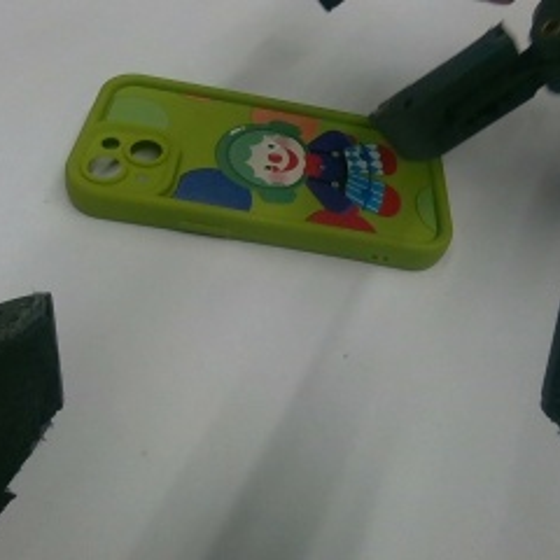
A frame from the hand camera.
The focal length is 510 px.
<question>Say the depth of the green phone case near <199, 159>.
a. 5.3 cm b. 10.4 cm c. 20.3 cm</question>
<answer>c. 20.3 cm</answer>
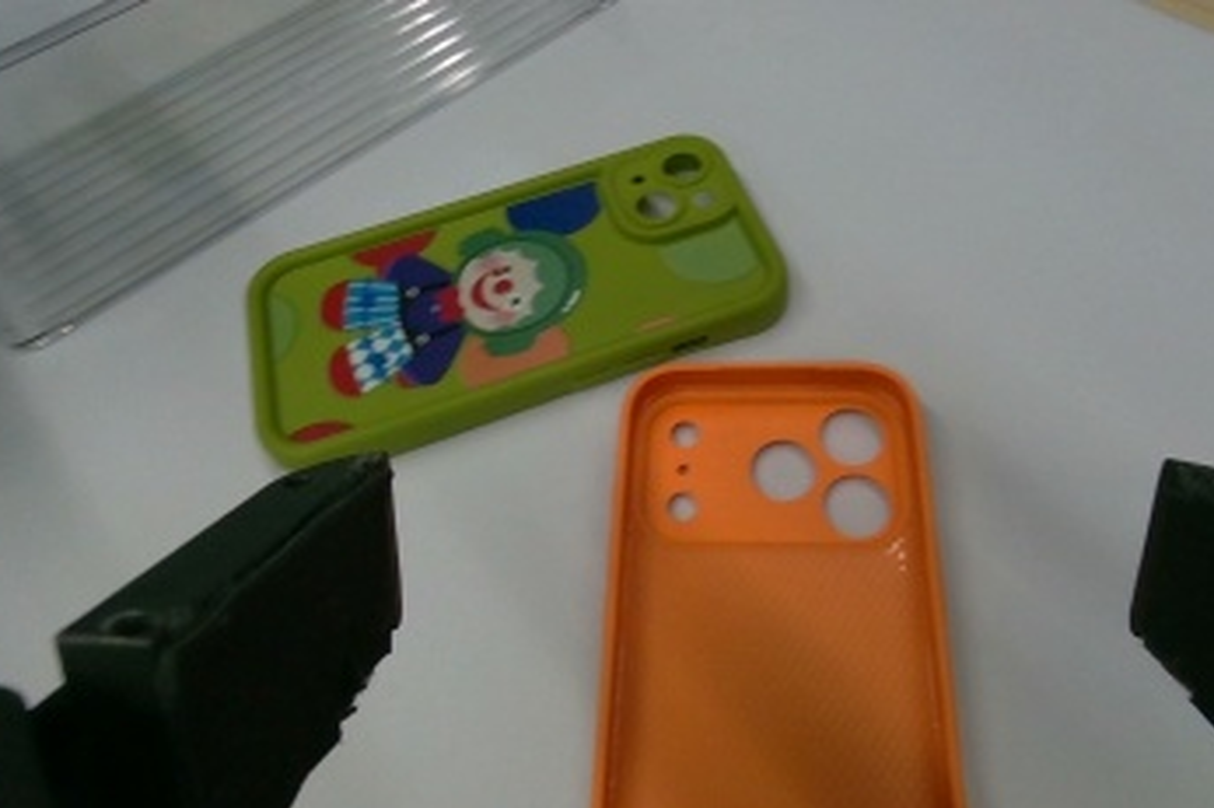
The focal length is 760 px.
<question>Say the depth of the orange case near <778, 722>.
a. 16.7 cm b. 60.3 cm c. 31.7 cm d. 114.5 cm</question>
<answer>a. 16.7 cm</answer>
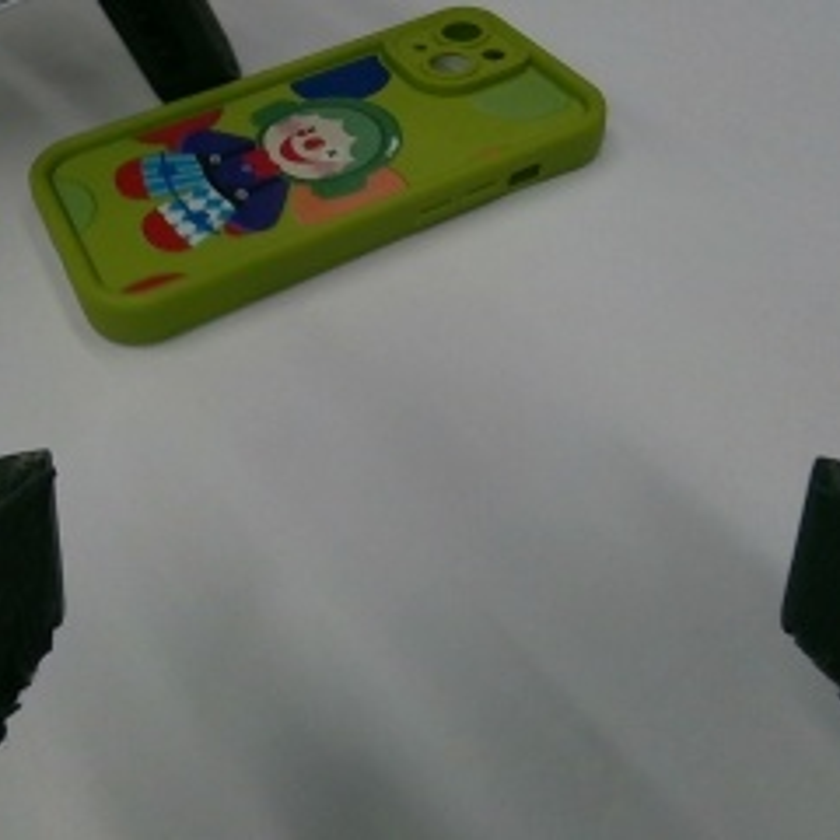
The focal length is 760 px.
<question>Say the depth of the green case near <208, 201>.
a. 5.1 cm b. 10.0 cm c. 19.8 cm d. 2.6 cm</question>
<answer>c. 19.8 cm</answer>
